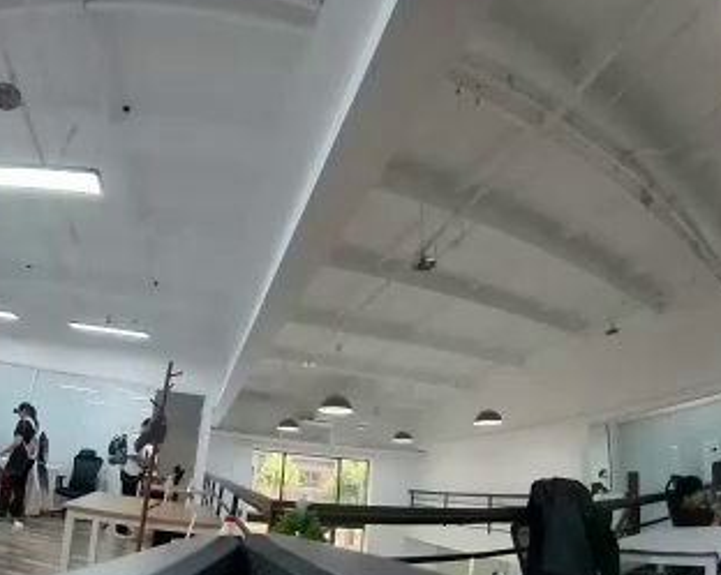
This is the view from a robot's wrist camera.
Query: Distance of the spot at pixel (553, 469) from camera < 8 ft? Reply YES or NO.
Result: NO
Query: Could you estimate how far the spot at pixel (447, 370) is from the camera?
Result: The camera is 22.6 ft from the spot at pixel (447, 370).
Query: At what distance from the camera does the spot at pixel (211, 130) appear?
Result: Maybe 8.8 ft.
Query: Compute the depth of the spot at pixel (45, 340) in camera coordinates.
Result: It's roughly 14.2 ft from the lens.
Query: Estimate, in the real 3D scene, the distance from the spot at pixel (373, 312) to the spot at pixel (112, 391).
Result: About 14.4 ft.
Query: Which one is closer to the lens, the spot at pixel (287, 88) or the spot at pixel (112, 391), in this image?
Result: Looks like the spot at pixel (287, 88).
